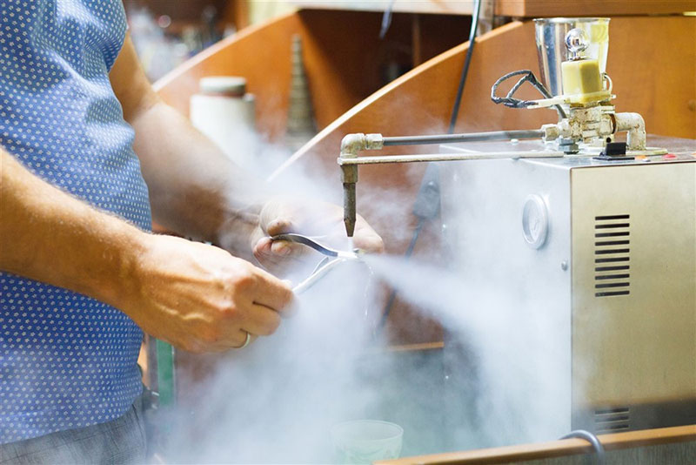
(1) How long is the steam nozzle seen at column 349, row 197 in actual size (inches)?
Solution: roughly 2.1 in
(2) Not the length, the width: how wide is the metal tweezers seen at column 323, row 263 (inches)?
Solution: roughly 1.5 in
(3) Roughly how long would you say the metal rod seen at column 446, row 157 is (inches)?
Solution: roughly 6.7 in
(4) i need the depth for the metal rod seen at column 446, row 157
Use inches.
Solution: roughly 35.7 in
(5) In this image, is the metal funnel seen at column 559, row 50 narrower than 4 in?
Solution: yes
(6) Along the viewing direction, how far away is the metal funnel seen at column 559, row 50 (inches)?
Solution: roughly 39.1 in
